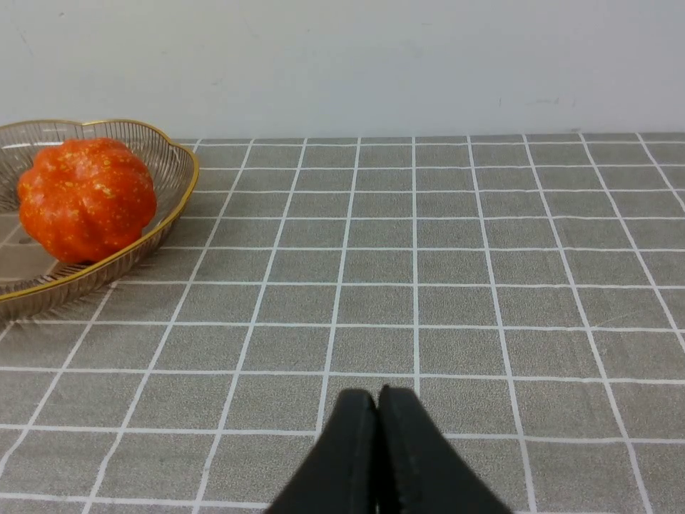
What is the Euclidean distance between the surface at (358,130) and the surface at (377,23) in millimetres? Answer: They're about 96 mm apart.
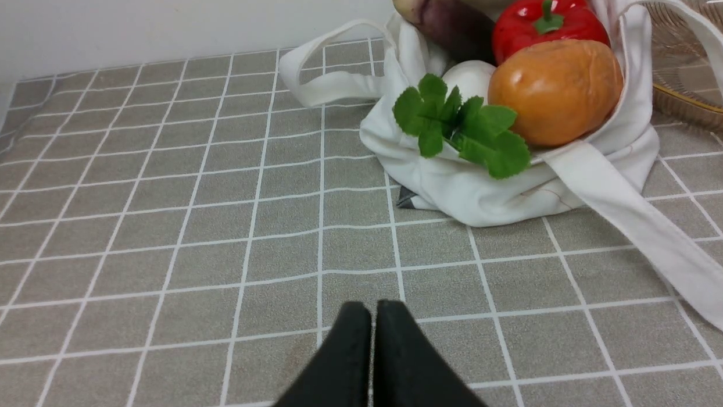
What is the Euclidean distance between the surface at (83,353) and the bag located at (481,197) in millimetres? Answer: They're about 235 mm apart.
